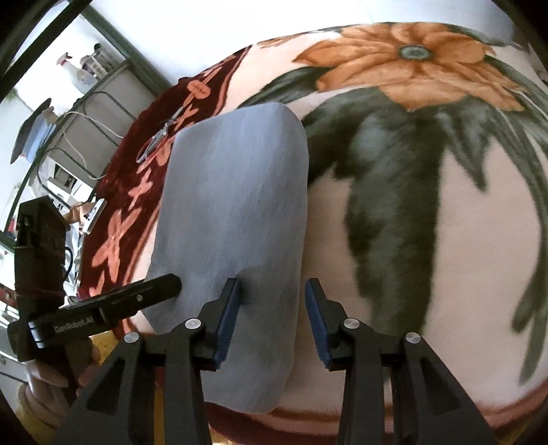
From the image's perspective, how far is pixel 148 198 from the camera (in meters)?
0.330

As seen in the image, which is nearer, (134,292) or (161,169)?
(134,292)

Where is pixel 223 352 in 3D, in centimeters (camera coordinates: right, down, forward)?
(-2.0, 4.8, 7.1)

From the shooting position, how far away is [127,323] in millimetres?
216

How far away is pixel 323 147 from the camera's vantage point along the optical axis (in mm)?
188

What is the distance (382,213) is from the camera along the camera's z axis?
0.442 ft

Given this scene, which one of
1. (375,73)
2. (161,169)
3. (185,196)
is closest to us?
(185,196)

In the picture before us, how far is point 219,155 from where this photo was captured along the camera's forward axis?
0.510ft

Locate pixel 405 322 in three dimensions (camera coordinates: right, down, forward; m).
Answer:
(0.082, 0.058, 0.104)

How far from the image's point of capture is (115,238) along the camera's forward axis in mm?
320

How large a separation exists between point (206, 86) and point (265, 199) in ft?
1.821

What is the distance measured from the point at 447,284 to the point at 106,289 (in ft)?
1.492

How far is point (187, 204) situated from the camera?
0.166m

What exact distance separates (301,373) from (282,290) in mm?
65

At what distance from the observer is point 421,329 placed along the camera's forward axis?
0.098 metres

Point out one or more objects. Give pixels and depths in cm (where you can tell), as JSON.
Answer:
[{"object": "wire rack", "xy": [85, 102]}, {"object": "pants", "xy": [236, 191], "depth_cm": 13.7}]

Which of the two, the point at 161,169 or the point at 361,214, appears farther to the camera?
the point at 161,169

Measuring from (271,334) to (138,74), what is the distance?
3.505 feet
